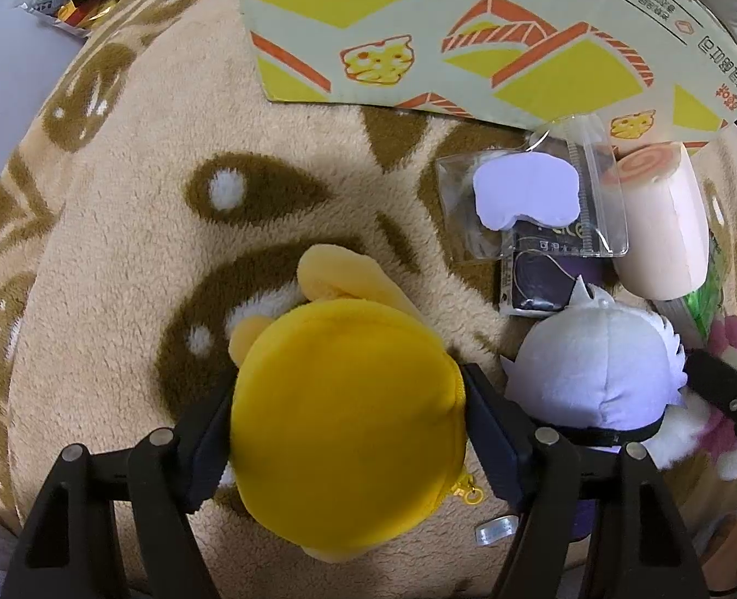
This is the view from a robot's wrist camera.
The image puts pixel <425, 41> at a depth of 9.5 cm.
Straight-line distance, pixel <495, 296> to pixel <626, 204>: 6.8 cm.
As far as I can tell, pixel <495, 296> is 13.5 cm from the camera.
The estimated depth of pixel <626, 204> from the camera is 9.6 cm.
